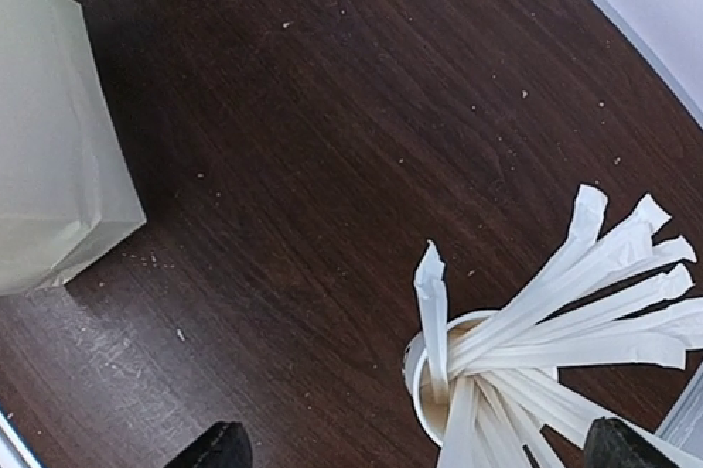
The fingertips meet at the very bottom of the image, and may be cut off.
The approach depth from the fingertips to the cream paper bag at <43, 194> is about 5 inches.
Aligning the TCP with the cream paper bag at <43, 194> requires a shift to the left.
